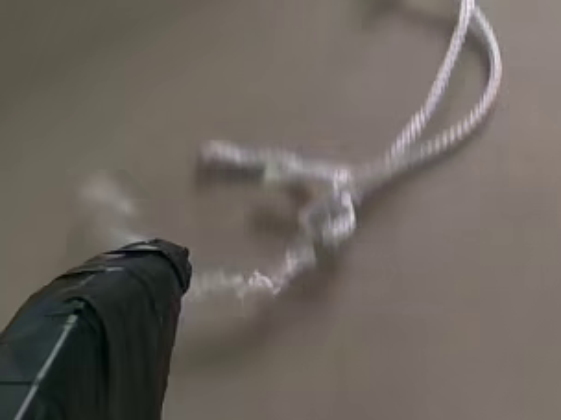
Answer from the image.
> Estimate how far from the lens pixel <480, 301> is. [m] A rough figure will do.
0.13 metres
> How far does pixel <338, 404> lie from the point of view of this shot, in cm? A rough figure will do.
12 centimetres
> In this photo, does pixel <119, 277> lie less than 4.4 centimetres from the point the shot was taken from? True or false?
false
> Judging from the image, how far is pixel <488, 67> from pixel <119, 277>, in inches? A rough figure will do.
5 inches
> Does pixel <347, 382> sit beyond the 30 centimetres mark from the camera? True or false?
false
